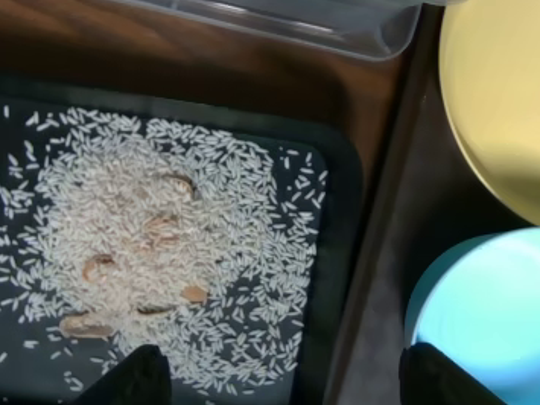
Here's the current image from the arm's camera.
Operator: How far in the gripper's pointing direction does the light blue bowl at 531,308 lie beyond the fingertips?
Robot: 14.7 cm
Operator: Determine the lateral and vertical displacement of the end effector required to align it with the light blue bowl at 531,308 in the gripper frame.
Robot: right 13.9 cm, then down 10.4 cm
